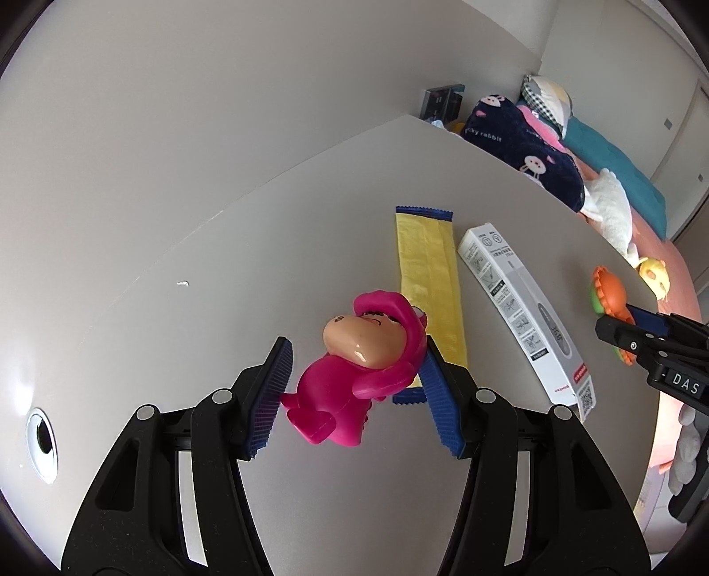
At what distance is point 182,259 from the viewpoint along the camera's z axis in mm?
178

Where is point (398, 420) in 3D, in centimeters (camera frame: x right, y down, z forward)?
(2.3, 7.7, 13.7)

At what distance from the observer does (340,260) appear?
19.2 centimetres

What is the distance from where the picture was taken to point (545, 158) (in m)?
0.40

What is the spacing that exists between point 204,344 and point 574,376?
0.24 m

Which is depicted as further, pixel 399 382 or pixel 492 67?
pixel 492 67

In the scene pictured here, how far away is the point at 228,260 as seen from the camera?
0.18 m

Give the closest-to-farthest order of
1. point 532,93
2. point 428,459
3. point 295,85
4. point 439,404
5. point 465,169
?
point 439,404 < point 428,459 < point 295,85 < point 465,169 < point 532,93

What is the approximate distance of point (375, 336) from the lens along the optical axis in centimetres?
9.2

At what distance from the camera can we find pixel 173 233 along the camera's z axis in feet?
0.58

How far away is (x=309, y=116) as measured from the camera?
0.22m

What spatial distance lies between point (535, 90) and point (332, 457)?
186.2cm

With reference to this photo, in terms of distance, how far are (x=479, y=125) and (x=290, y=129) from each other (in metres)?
0.42

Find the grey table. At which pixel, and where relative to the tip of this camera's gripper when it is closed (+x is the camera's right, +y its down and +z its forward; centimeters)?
(266, 266), offset (-6.2, -4.6, 5.2)

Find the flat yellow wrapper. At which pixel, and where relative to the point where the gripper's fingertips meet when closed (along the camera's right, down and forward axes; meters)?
(428,284), offset (0.046, -0.033, 0.039)

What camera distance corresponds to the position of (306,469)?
0.12 m

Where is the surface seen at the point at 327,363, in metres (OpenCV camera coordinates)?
(-0.010, 0.028, 0.091)

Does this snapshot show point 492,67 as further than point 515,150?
Yes

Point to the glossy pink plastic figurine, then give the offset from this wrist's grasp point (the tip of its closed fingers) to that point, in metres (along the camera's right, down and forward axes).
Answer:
(355, 377), offset (0.000, -0.003, -0.043)
